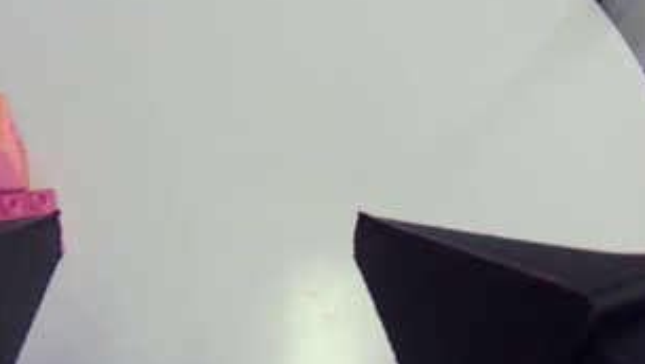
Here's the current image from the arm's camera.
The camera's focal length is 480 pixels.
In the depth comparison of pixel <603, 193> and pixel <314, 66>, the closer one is pixel <314, 66>.
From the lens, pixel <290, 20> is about 35.0 cm away.
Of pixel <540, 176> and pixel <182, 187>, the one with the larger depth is pixel <540, 176>.
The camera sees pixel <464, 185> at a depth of 34.1 cm.
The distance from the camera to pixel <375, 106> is 34.2 cm.
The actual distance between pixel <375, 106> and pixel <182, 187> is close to 15.0 cm.
